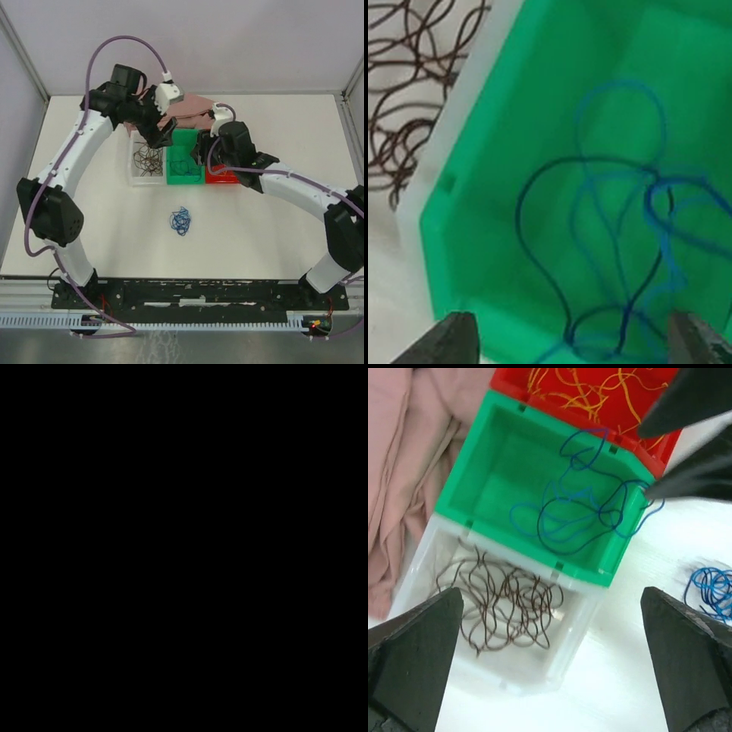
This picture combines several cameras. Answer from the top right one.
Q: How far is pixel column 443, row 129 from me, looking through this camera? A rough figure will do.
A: Roughly 0.26m
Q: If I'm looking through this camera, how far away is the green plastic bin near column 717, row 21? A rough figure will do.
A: Roughly 0.32m
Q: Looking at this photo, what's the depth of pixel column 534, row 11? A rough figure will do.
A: Roughly 0.26m
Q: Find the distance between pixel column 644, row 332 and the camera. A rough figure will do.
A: Roughly 0.29m
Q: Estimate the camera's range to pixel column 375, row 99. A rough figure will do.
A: Roughly 0.36m
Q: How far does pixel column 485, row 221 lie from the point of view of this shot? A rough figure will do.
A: Roughly 0.28m
